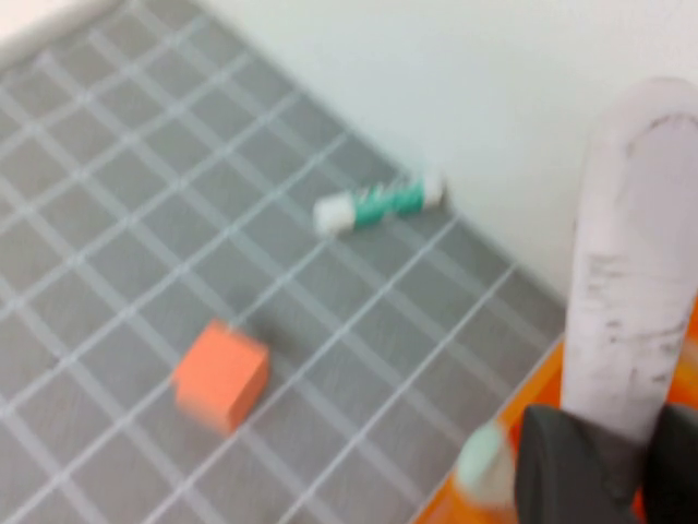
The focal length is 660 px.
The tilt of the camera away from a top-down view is 30°.
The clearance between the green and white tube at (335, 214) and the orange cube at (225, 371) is 0.100m.
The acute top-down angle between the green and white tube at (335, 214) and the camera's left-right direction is 16°.
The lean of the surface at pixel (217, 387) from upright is 82°.
